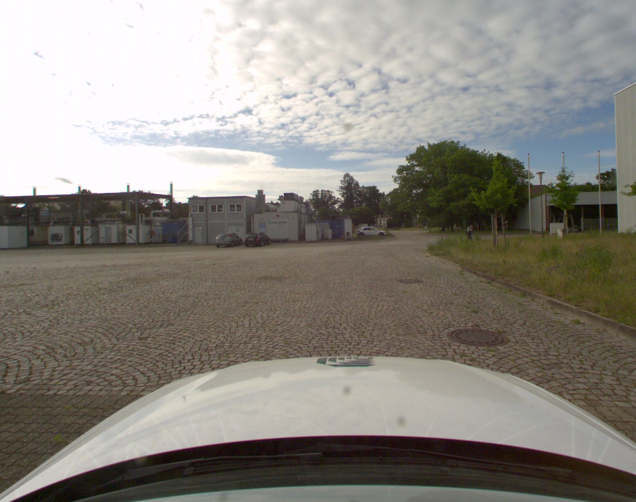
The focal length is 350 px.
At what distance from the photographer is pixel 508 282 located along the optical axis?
27.9ft

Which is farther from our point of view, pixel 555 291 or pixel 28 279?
pixel 28 279

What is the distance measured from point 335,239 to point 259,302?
38.8 m

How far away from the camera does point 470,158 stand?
53.6 metres

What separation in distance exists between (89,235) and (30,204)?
476 inches

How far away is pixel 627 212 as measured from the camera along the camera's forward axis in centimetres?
3224

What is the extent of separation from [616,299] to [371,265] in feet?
30.2

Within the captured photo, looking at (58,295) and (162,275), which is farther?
(162,275)

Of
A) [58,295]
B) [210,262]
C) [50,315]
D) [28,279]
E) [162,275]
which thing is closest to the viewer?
[50,315]

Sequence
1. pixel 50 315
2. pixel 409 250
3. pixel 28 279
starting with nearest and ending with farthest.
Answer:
1. pixel 50 315
2. pixel 28 279
3. pixel 409 250

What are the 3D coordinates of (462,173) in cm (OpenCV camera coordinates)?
(2413, -1268, 5530)

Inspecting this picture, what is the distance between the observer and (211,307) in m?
7.15

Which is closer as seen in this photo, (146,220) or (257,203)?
(257,203)

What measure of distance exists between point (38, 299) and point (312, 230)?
114 ft

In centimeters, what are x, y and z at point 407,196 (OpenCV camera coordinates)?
(1704, -1012, 6382)

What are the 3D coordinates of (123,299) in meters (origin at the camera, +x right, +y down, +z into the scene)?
(-4.30, 1.05, 8.21)

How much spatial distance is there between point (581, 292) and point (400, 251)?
55.8 feet

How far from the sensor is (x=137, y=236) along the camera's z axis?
47.0 meters

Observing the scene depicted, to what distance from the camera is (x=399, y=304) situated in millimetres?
6947

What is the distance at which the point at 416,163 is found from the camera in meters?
64.1

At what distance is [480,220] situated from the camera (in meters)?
64.4

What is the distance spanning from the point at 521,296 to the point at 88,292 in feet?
34.2

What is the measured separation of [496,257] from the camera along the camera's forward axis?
48.6ft
